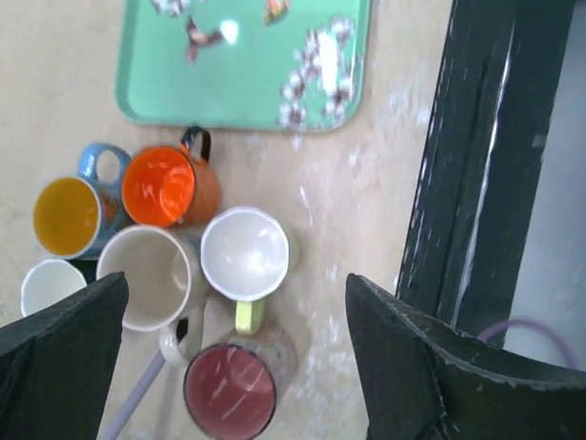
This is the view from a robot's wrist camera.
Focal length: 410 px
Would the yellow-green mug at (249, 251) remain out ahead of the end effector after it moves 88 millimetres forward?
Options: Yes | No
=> Yes
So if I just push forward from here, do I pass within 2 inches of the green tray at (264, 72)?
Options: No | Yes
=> No
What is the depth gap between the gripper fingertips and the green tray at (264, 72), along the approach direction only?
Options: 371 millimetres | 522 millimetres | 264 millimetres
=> 371 millimetres
